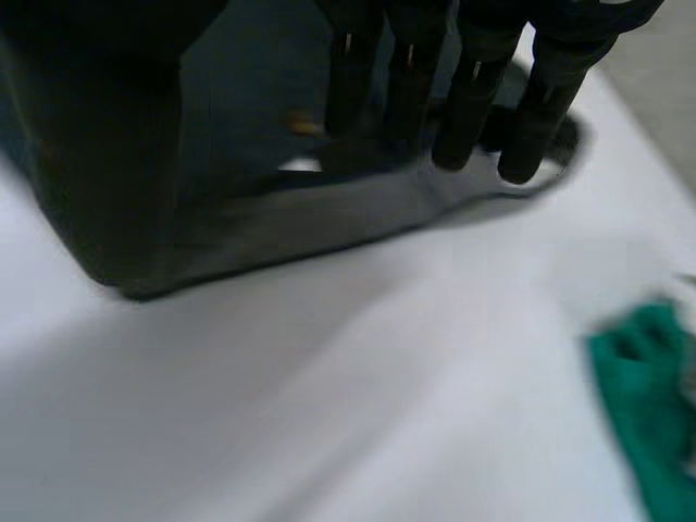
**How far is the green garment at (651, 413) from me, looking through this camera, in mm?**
about 271 millimeters

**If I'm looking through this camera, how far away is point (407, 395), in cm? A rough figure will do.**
about 23 centimeters

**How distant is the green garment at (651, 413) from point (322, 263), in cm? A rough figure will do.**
about 23 centimeters

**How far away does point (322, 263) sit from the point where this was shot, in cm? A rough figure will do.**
about 24 centimeters

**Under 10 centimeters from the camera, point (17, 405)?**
nope

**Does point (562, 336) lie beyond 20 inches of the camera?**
nope

